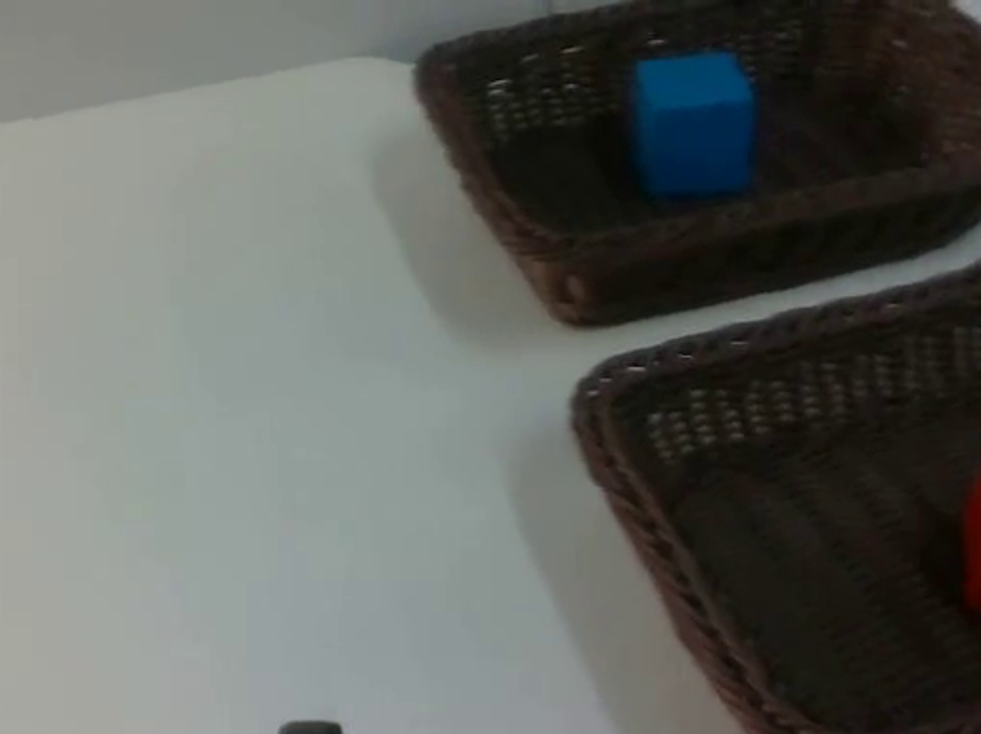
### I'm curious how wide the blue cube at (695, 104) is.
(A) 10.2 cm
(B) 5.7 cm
(B)

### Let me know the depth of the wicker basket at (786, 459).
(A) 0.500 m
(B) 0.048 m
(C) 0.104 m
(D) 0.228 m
(A)

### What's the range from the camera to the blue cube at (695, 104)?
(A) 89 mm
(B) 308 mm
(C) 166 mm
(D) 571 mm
(D)

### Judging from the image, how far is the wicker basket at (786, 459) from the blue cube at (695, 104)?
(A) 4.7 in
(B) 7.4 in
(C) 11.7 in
(B)

